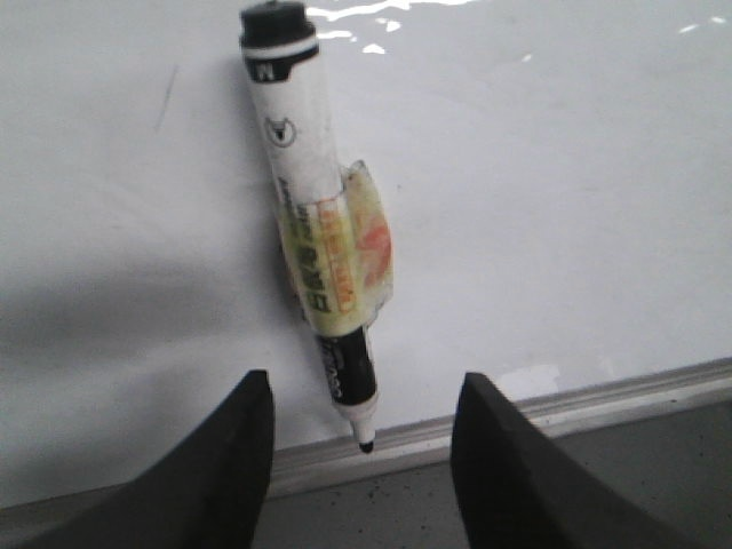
Nearer to camera: the spot at (302,174), or the spot at (646,430)?
Answer: the spot at (302,174)
Between the spot at (563,398) and the spot at (80,110), which is further from where the shot was taken?
Answer: the spot at (563,398)
Would you say the spot at (9,498) sits under 400 mm away from the camera?
Answer: yes
How far away from the viewer does the spot at (134,469) sit?
Answer: 190 mm
What distance is the spot at (607,272) from the camera at?
Answer: 186 mm
How far apart, point to point, are the spot at (563,398) and the spot at (646,430)?
Answer: 39 mm
